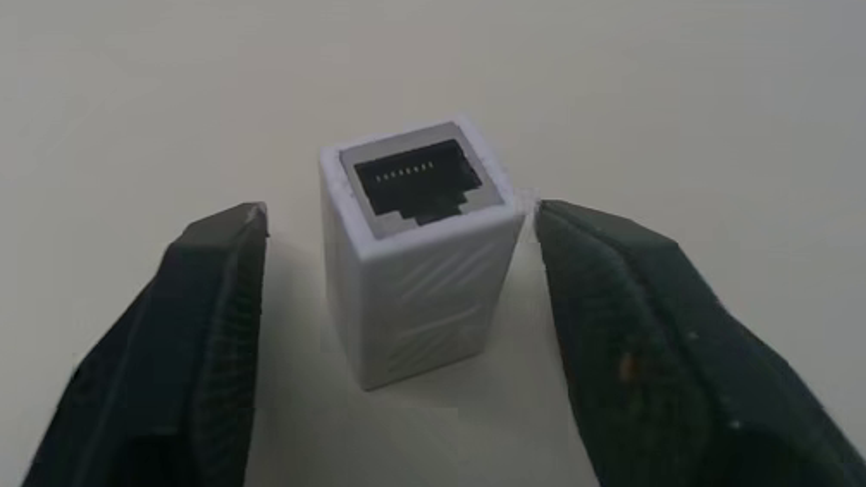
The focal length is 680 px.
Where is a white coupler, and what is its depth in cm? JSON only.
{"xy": [415, 248], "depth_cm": 7.9}
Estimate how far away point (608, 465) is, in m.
0.079
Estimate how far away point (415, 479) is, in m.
0.089
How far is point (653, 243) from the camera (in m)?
0.079
